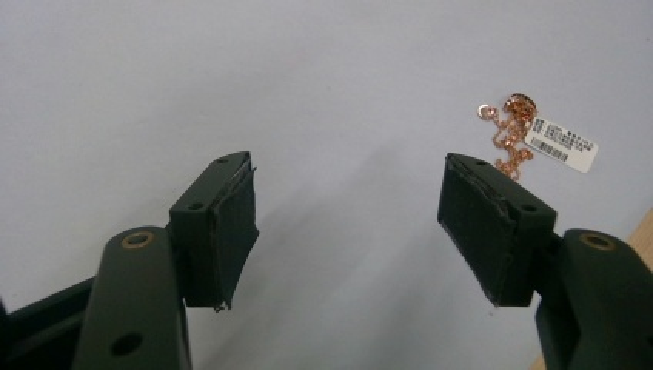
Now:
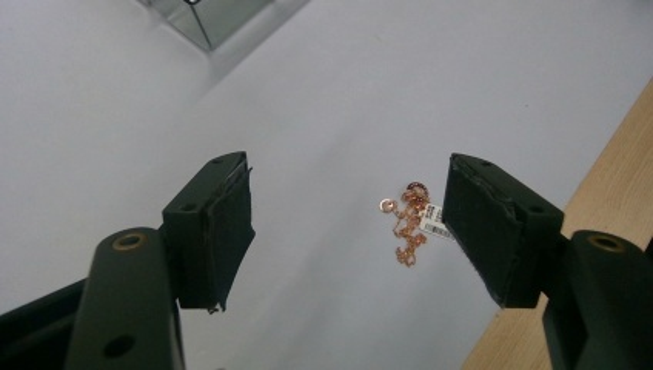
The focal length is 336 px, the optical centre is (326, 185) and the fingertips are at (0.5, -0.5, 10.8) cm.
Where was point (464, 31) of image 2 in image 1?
out of view
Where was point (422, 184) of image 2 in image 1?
[527, 96]
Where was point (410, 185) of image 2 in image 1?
[513, 96]
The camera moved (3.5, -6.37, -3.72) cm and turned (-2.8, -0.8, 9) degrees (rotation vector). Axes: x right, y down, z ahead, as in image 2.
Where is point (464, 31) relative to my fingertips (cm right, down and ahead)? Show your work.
Match in image 1: out of view, so can't triangulate
Depth by eye ≈ 23.0 cm
Right of the camera = (x − centre x) × depth / focal length = (464 − 326) × 23.0 / 336 = 9.4 cm
Down from the camera = (y − centre y) × depth / focal length = (31 − 185) × 23.0 / 336 = -10.5 cm
Offset = (right, down, depth) − fingertips = (9.4, -10.5, 23.0) − (0.5, -0.5, 10.8) = (8.9, -10.0, 12.2) cm
Between the fingers? no
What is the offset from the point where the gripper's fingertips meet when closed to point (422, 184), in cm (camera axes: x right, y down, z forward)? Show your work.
Match in image 1: (527, 96)
Lens distortion: small
Without the rotation = (527, 96) rotated by (2.8, 0.8, -9) degrees = (519, 46)
Disparity in y = 46 − 184 = -138 px
Pixels from centre = 46 − 185 = -139 px
Depth = (focal length × move down − pixels from centre × move ahead) / disparity = (336 × (-6.37) − (-139) × (-3.72)) / (-138) = (-2140.32 − 517.08) / (-138) = -2657.4 / (-138) = 19.3 cm
Right of the camera = (x − centre x) × depth / focal length = (422 − 326) × 19.3 / 336 = 5.5 cm
Down from the camera = (y − centre y) × depth / focal length = (184 − 185) × 19.3 / 336 = -0.1 cm
Offset = (right, down, depth) − fingertips = (5.5, -0.1, 19.3) − (0.5, -0.5, 10.8) = (5.0, 0.4, 8.5) cm
Between the fingers? no
